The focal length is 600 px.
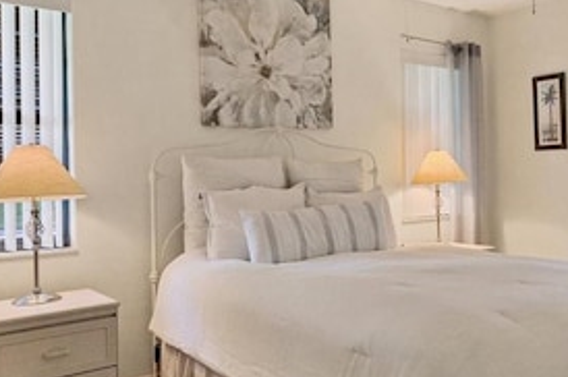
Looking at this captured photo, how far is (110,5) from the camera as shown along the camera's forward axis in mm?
3447

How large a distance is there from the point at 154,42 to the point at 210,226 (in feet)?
3.77

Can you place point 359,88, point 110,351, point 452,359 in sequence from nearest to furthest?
point 452,359 < point 110,351 < point 359,88

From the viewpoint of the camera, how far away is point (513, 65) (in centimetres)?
494

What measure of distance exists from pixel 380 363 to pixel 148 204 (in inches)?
82.5

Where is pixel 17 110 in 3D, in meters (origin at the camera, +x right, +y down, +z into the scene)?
(-1.30, -0.39, 3.22)

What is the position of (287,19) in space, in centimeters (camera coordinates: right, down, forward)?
(4, -113, 402)

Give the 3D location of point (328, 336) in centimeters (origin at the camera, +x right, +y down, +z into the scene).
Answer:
(17, 51, 207)

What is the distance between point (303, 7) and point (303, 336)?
8.53ft

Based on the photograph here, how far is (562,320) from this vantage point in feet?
6.25

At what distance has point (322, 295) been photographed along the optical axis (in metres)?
2.30

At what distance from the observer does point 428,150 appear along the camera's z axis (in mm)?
4755

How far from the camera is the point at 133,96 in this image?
3.52 m

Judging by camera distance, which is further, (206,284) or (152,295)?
(152,295)

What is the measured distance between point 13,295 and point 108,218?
1.91ft

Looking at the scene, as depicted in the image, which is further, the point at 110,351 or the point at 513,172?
the point at 513,172

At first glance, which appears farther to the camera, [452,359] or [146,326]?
[146,326]

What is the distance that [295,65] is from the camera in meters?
4.05

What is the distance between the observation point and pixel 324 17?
4.19 metres

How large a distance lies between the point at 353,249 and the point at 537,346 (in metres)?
1.59

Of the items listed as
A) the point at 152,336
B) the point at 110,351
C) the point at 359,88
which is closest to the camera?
the point at 110,351

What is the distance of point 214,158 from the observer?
3.65 meters

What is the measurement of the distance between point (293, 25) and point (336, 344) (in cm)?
259
